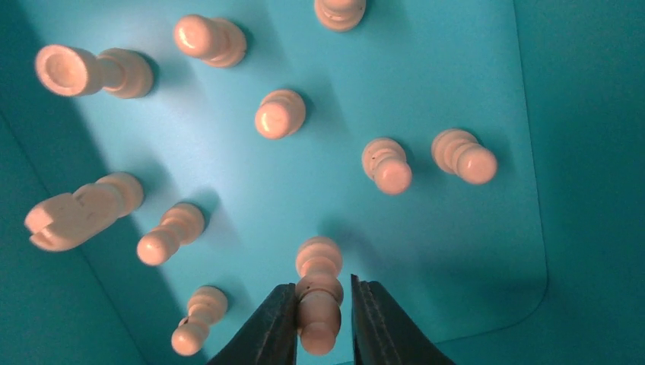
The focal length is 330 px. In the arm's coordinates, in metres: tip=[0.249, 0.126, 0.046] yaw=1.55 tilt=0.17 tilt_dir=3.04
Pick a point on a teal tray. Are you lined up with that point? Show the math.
Teal tray: at (471, 229)
Going straight down, the gripper lands at: (330, 301)
Offset right in the picture ≈ 0.056 m
Offset up in the picture ≈ 0.006 m
Picture right, in the arm's axes = (cos(yaw), sin(yaw)) = (cos(1.55), sin(1.55)) = (0.021, 1.000)
Picture up, in the arm's axes = (-sin(yaw), cos(yaw)) = (-1.000, 0.021)
Move = offset right * picture right + offset up * picture up = 0.056 * (0.021, 1.000) + 0.006 * (-1.000, 0.021) = (-0.005, 0.056) m
New position = tip + move = (0.249, 0.126) + (-0.005, 0.056) = (0.244, 0.182) m
Length of the move = sqrt((-0.005)^2 + 0.056^2) = 0.056 m
Lined up (within 0.02 m)? 0.056 >= 0.02, so no
